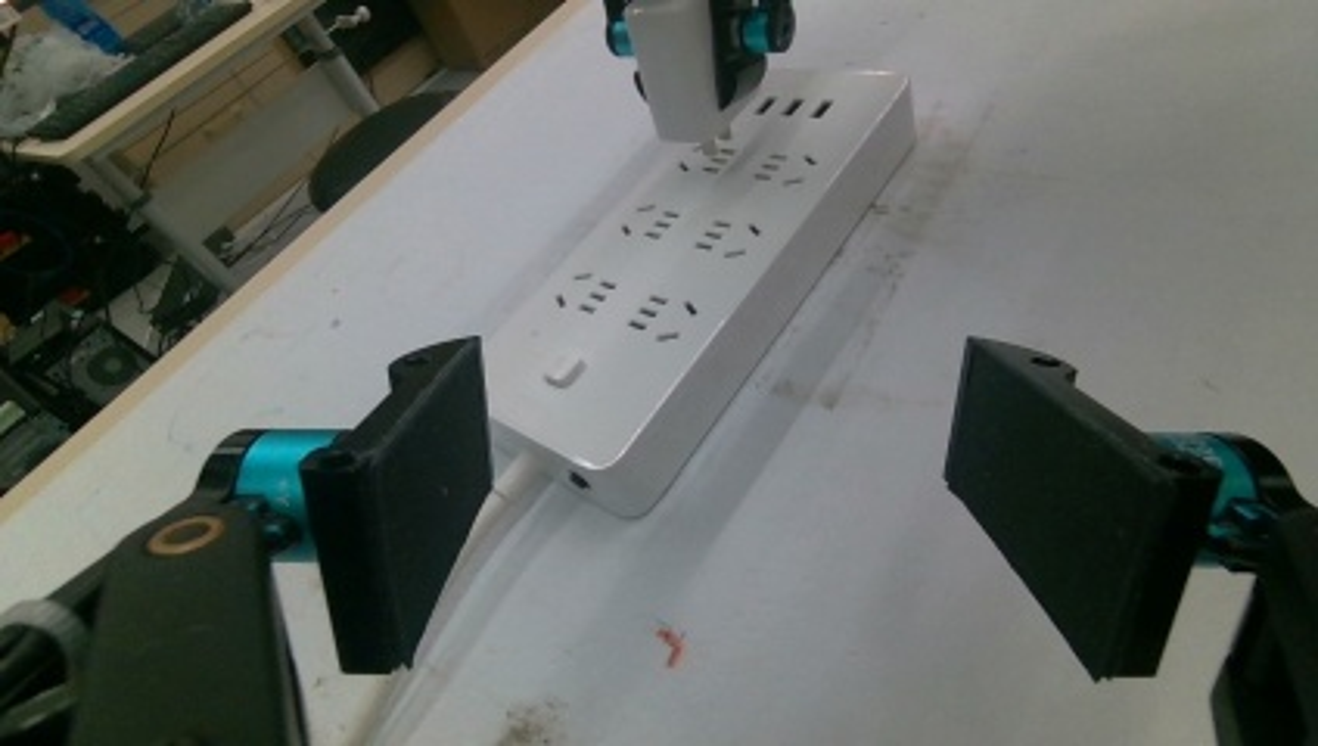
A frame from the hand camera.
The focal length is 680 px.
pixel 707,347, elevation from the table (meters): 0.029
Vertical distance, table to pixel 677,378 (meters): 0.030
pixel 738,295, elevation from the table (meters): 0.030
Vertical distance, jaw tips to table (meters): 0.096
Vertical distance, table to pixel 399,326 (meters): 0.000
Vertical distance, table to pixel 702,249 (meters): 0.030
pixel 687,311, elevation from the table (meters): 0.029
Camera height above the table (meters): 0.184
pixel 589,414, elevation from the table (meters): 0.030
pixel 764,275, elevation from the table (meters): 0.028
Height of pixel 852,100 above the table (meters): 0.030
